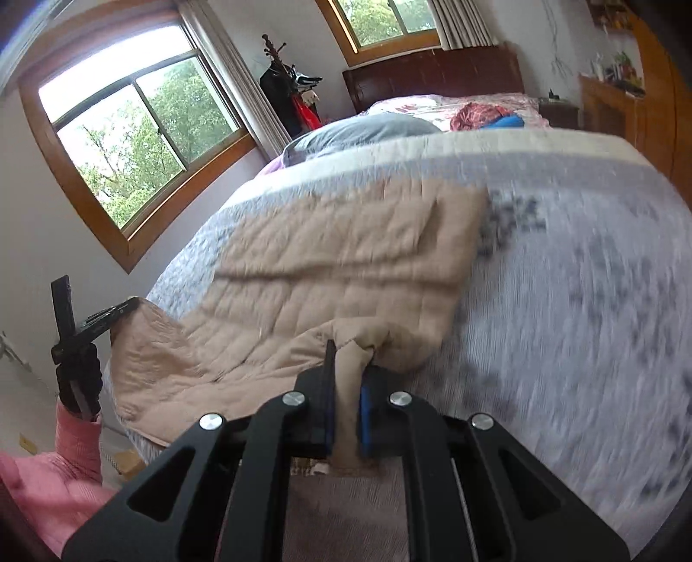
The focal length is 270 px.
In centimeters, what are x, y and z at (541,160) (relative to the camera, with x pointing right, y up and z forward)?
(38.8, 24.6, 37.8)

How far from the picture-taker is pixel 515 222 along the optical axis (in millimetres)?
315

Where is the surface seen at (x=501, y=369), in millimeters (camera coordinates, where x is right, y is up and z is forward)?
(148, -81, 212)

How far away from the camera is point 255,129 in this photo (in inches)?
70.58

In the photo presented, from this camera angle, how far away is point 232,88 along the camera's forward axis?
152.3 centimetres

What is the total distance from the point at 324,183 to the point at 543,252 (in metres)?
0.532

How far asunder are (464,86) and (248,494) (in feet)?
9.256

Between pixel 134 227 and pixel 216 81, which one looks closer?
pixel 134 227

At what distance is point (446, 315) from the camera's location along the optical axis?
0.856 ft

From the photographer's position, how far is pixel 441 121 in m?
1.489

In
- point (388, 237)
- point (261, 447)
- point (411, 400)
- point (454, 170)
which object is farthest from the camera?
point (454, 170)

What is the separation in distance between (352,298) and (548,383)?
233mm

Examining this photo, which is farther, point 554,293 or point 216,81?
point 216,81

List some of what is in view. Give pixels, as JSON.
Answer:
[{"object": "pink sleeve", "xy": [56, 467]}]

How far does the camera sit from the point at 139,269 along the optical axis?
3.990ft

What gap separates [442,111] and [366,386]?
2179 mm

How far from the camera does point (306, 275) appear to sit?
1.220 feet

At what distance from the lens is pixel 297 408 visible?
0.243 ft
